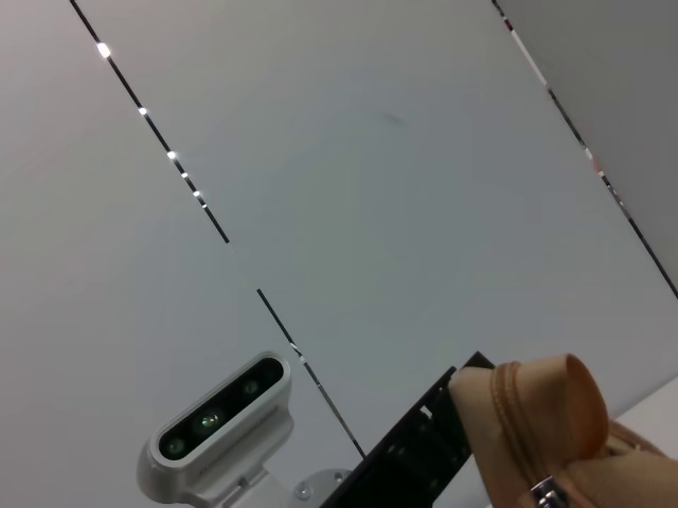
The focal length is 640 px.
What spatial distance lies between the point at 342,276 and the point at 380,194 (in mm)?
107

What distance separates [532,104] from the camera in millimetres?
767

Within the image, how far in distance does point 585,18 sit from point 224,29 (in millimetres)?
391

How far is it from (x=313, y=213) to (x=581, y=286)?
13.04 inches

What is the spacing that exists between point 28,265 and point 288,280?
28.6 centimetres

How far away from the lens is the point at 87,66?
71.9 cm

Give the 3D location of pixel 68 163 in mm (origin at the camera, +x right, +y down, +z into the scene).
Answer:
(-308, -102, 718)

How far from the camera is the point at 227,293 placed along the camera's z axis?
2.401ft

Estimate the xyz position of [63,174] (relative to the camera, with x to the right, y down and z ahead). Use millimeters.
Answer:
(-314, -90, 717)

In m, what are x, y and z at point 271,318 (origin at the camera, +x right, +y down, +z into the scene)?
(-0.086, 0.072, 0.737)

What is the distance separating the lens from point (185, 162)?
729 mm

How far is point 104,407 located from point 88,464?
2.48 inches

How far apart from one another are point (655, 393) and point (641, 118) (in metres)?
0.326

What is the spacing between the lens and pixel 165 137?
0.728m

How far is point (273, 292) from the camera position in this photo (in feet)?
2.418

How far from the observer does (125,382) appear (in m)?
0.720

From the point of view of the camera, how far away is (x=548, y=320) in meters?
0.767

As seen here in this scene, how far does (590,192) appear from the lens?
772 mm
